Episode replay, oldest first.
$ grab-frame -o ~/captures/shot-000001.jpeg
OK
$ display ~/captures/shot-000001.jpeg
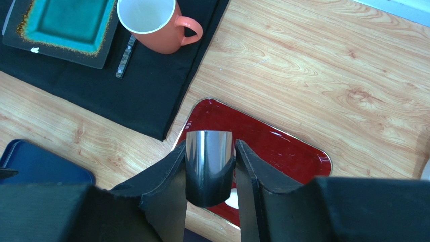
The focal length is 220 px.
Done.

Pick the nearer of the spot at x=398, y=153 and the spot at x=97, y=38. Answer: The spot at x=398, y=153.
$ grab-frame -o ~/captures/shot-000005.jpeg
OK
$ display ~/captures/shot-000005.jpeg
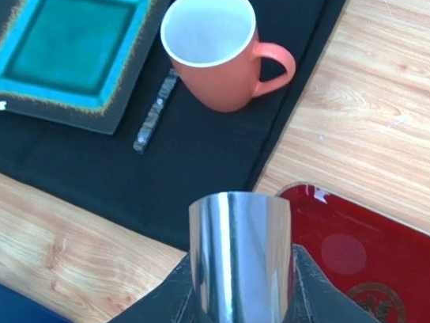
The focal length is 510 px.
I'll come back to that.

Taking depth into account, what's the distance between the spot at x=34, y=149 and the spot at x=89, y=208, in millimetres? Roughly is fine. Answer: 95 mm.
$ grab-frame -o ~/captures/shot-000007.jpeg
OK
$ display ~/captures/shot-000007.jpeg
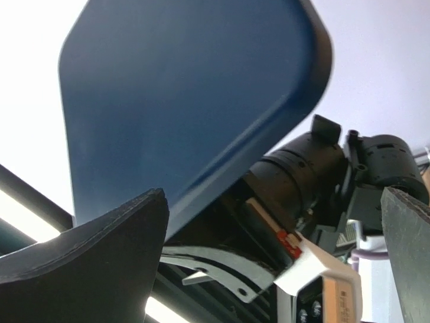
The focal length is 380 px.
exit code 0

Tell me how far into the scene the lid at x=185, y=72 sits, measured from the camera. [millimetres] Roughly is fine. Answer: 185 mm.
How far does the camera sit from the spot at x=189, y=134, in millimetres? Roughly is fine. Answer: 182 mm.
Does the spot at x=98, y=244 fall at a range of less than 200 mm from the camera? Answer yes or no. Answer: Yes.
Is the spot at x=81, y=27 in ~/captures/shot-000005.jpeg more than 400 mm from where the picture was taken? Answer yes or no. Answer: Yes.
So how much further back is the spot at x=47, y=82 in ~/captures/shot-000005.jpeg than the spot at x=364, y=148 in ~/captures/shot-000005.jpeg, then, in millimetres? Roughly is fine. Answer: 85 mm.
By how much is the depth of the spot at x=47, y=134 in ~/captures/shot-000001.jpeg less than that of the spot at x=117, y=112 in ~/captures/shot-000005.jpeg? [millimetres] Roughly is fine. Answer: 126 mm.
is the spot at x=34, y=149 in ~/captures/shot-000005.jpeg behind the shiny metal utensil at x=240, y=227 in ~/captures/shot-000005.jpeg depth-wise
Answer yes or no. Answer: Yes.
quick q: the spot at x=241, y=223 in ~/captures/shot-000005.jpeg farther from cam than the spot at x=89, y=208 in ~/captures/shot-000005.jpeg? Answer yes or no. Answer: No.
